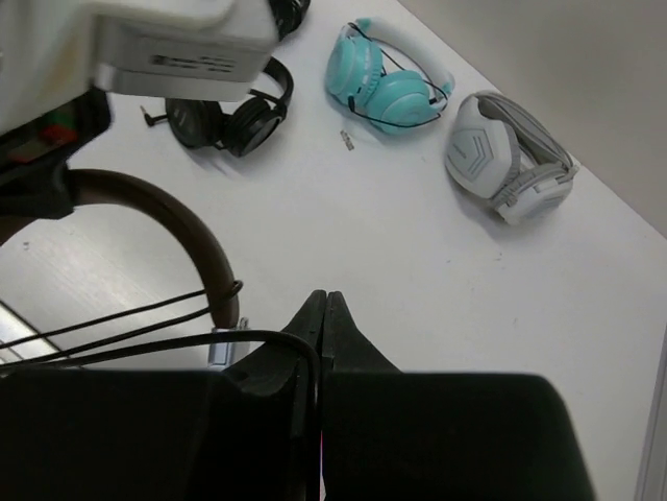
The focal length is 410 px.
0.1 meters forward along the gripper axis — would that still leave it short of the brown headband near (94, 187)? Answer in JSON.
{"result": false}
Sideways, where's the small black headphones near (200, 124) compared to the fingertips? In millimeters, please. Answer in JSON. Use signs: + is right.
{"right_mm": -139}
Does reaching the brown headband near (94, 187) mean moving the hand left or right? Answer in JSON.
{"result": "left"}
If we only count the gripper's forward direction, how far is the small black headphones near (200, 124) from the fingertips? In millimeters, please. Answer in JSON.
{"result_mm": 276}
